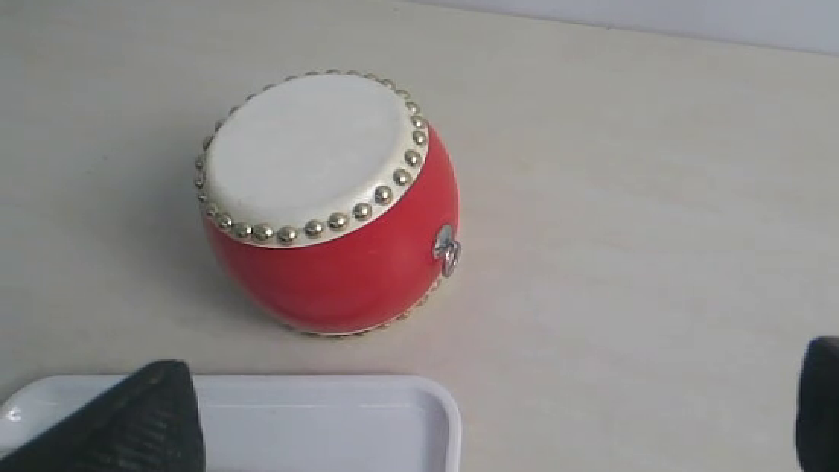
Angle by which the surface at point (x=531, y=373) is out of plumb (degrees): 90
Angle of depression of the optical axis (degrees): 50
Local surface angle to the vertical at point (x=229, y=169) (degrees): 88
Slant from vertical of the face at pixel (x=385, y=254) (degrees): 8
